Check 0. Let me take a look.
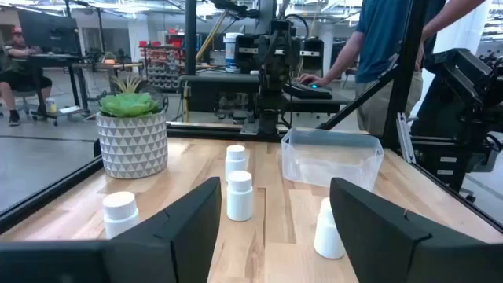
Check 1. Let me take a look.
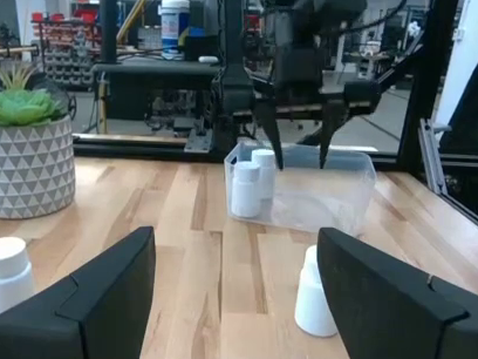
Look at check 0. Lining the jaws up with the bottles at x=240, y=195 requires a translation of 3.2 centimeters to the left and 15.4 centimeters down.
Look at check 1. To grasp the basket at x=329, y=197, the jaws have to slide right.
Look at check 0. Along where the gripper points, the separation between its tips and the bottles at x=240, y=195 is 24.8 centimeters.
